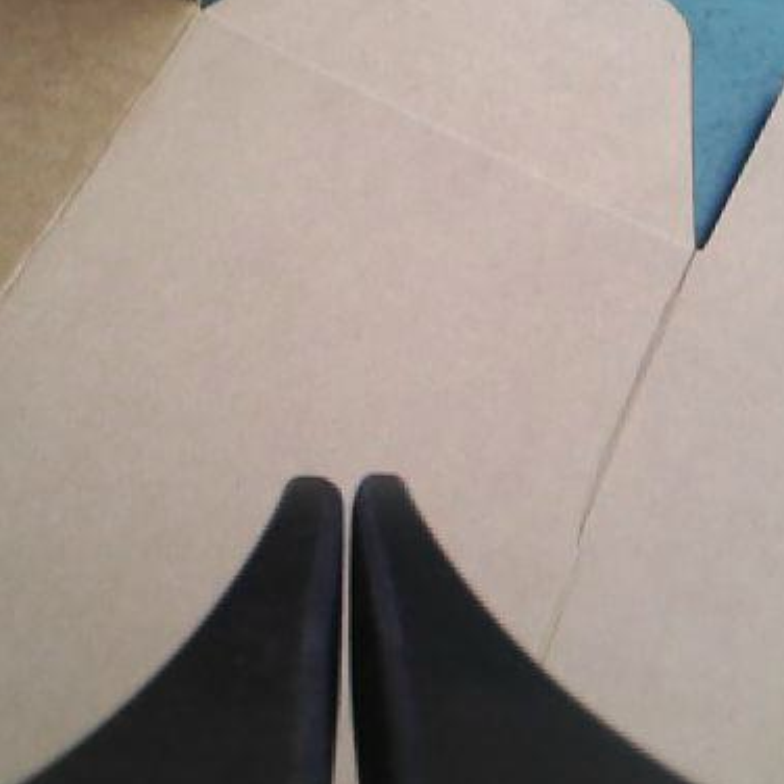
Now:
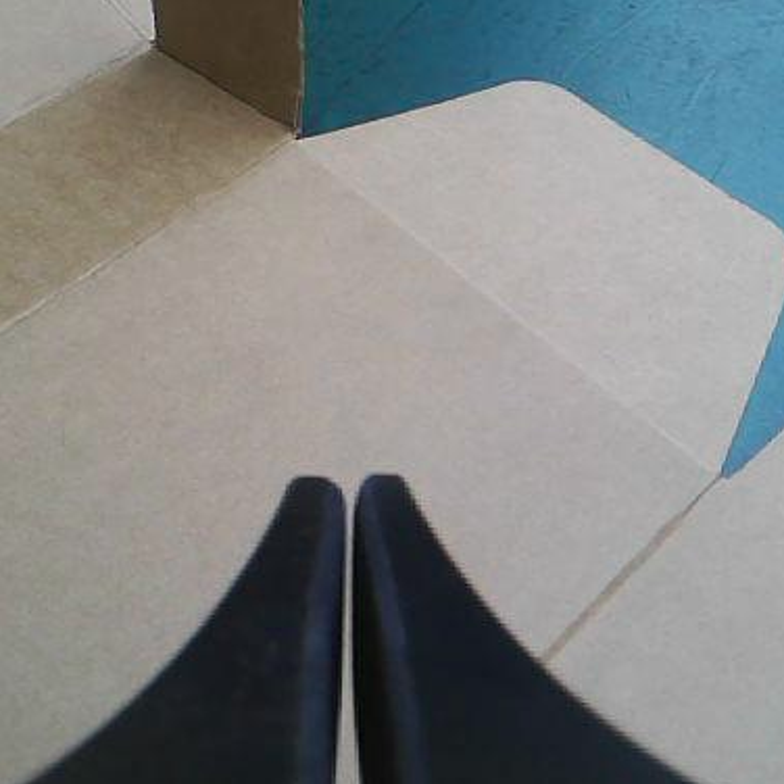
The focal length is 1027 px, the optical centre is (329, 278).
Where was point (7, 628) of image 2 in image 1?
out of view
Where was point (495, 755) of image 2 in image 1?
on the gripper
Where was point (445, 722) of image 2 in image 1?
on the gripper
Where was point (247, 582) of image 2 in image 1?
on the gripper
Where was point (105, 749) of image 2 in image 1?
on the gripper
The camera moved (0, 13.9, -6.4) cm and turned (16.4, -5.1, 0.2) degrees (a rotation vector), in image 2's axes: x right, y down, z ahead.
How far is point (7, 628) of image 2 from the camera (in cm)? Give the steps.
Match in image 1: out of view, so can't triangulate
Depth by eye ≈ 26.9 cm
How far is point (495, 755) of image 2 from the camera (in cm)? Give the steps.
Match in image 1: it moves with the camera, so can't triangulate
Depth by eye ≈ 6.7 cm
